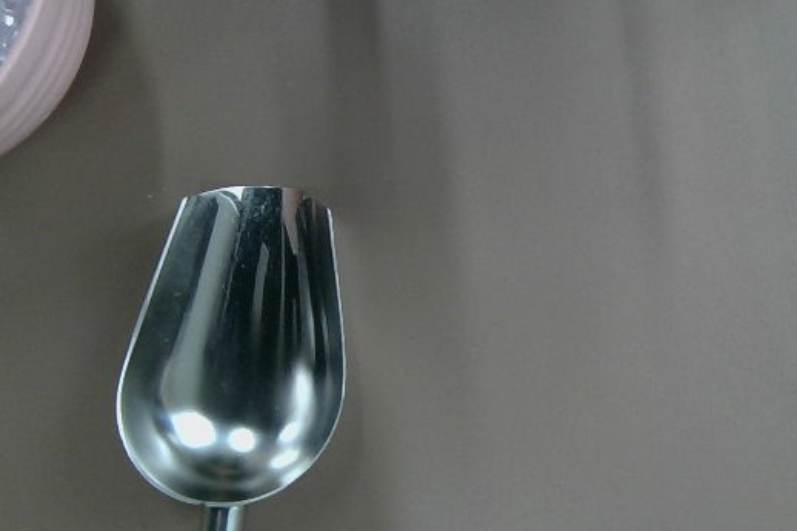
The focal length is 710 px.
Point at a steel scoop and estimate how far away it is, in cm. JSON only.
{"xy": [231, 377], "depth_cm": 31.3}
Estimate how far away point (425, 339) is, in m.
0.356
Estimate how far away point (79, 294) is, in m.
0.354
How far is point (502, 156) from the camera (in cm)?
36.2
